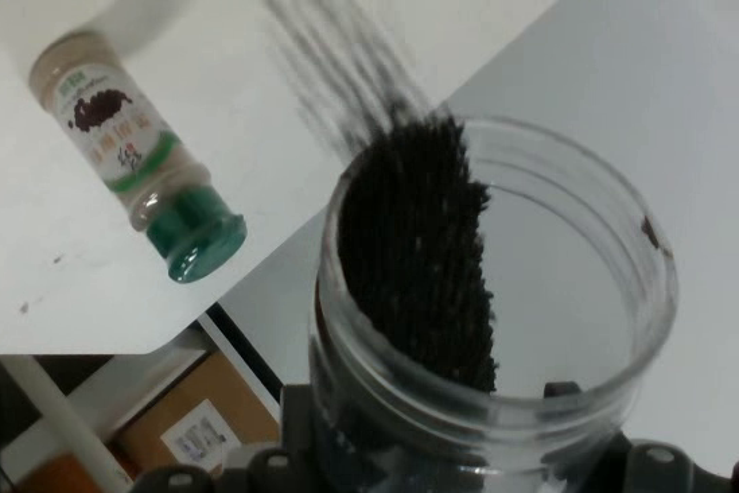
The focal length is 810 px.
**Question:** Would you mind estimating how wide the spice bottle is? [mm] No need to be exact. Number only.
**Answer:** 34

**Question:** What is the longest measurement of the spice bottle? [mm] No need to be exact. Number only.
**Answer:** 108

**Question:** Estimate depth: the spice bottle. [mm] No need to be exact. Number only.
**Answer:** 315

